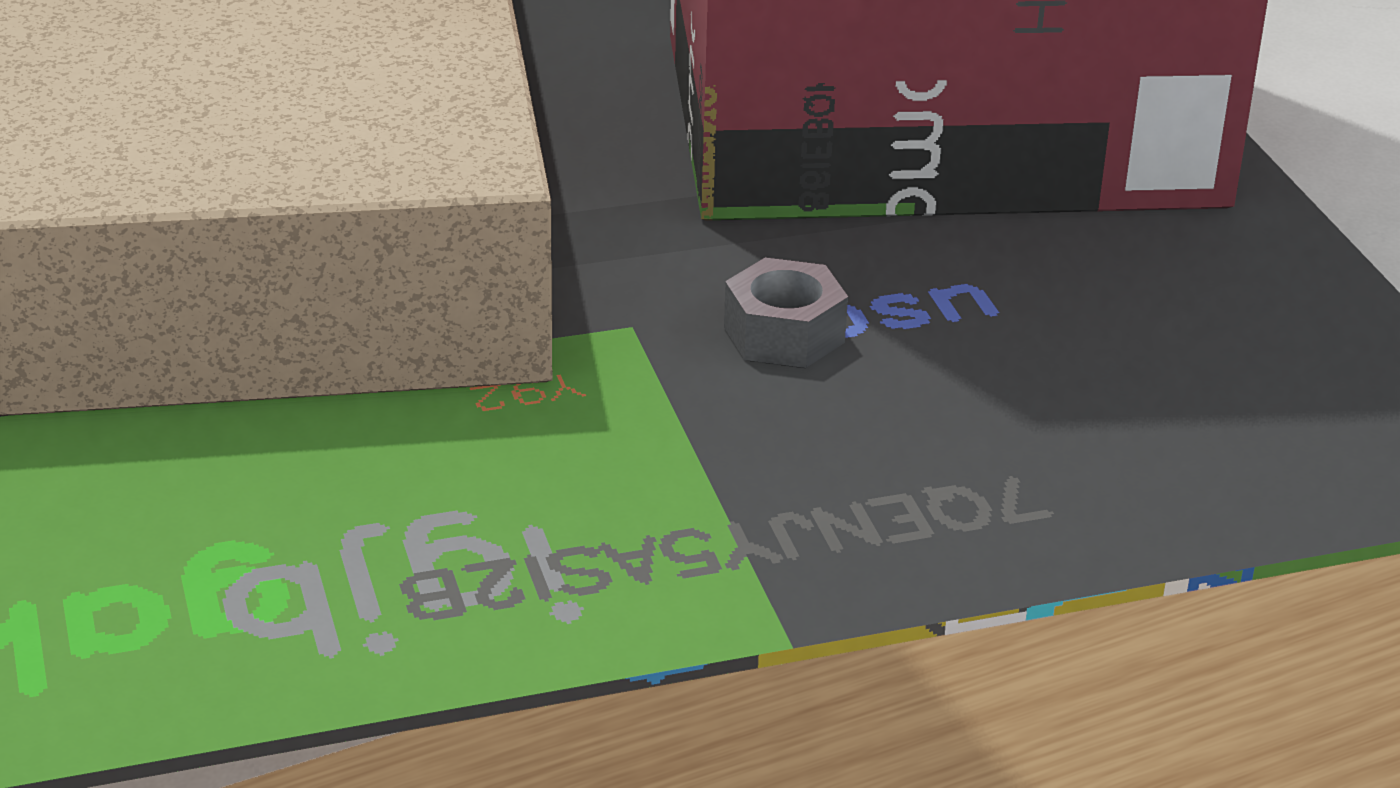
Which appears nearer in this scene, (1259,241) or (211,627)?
(211,627)

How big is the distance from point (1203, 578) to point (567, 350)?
10.1 cm

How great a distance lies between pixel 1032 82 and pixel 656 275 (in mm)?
67

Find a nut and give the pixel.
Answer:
[785, 312]

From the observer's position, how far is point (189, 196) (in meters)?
0.357

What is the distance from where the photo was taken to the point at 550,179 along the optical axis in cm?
42.7

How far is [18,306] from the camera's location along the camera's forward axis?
14.08 inches

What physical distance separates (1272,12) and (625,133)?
0.134 meters

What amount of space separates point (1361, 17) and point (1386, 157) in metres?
0.054

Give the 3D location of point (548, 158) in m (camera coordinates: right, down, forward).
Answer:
(-0.025, -0.039, 0.433)

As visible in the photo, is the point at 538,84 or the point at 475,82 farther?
the point at 538,84

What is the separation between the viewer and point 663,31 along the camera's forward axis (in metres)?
0.473

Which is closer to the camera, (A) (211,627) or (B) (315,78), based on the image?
(A) (211,627)

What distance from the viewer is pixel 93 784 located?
0.310m

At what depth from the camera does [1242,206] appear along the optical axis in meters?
0.426

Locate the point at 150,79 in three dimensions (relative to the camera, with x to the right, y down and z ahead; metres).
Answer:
(-0.082, -0.047, 0.385)

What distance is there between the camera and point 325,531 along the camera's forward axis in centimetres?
34.8

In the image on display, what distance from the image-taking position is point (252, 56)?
1.286 ft
